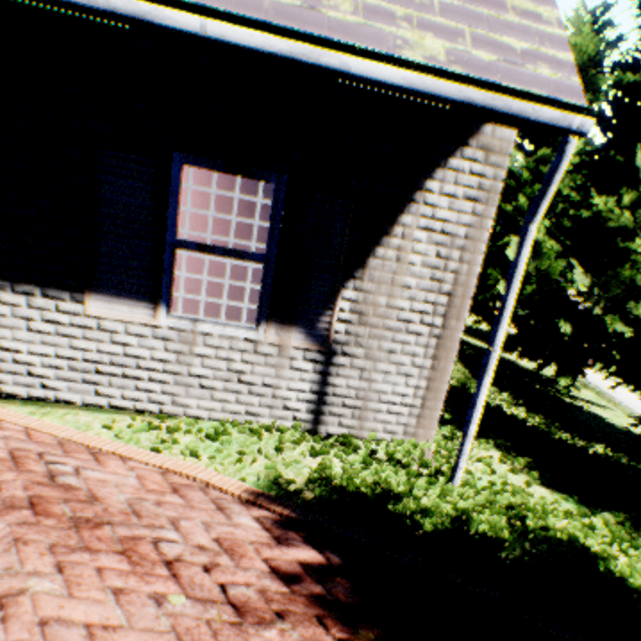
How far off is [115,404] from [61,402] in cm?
62

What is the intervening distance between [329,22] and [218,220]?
552cm

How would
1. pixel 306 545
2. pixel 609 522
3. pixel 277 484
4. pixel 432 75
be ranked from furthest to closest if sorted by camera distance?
pixel 609 522, pixel 277 484, pixel 432 75, pixel 306 545

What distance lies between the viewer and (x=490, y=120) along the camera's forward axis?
15.1 ft

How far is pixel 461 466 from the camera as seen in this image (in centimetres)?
525

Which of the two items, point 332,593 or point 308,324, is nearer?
point 332,593

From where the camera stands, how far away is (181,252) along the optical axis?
9.66 m

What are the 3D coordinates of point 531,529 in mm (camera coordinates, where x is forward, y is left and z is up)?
(4879, -1926, -1913)

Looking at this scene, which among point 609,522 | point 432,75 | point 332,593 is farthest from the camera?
point 609,522

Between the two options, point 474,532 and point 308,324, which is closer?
point 474,532

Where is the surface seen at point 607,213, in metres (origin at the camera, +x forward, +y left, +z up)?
(13.28, -6.58, 2.35)

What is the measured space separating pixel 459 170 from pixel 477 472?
3.11m

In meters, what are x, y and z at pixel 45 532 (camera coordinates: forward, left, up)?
(3.72, 1.83, -1.43)

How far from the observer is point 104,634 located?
2883 millimetres

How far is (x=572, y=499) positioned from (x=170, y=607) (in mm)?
4914

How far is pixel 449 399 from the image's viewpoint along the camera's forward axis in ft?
26.0

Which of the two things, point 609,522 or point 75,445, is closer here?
point 75,445

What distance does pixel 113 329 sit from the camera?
19.1 ft

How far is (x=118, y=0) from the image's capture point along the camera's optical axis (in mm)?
3946

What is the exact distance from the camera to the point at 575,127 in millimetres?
4351

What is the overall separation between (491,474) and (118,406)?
403 centimetres

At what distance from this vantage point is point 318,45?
4299mm

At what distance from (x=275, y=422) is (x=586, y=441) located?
225 inches
